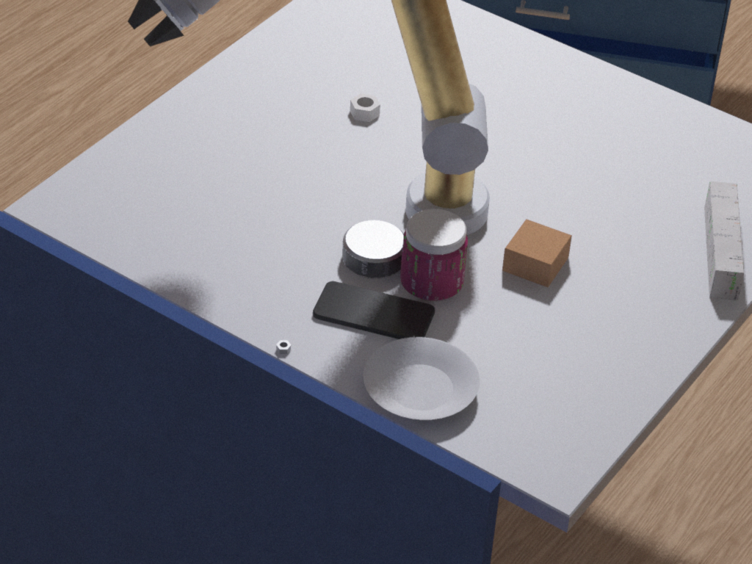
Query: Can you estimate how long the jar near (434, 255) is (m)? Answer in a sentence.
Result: It's about 0.12 metres long.
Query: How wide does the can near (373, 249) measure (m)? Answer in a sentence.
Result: I'd say 0.08 metres.
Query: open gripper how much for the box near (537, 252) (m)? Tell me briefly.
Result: 0.08 metres
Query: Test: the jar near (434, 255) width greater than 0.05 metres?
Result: Yes
